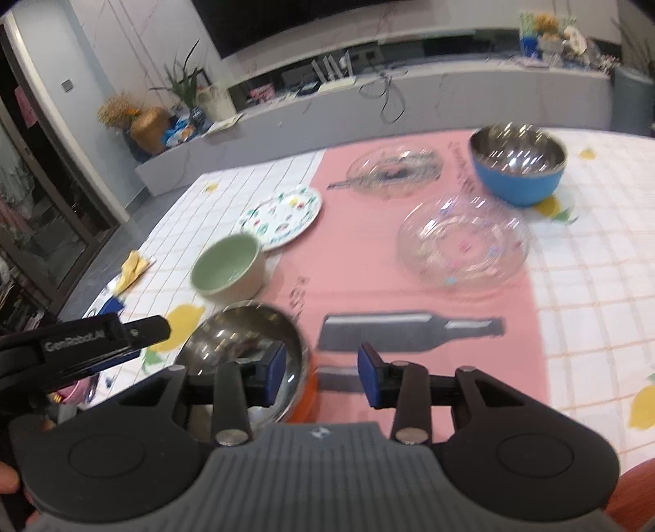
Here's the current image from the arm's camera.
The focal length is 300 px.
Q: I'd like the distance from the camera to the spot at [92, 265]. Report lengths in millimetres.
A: The spot at [92, 265] sits about 1795 millimetres away.
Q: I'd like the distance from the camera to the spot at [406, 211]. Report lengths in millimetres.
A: The spot at [406, 211] sits about 372 millimetres away.
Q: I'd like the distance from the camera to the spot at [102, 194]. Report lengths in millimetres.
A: The spot at [102, 194] sits about 1864 millimetres away.
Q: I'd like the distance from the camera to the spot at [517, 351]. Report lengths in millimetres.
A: The spot at [517, 351] sits about 212 millimetres away.
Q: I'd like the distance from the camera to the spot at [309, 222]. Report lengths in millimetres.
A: The spot at [309, 222] sits about 406 millimetres away.
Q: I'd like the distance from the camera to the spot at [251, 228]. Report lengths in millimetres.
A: The spot at [251, 228] sits about 460 millimetres away.
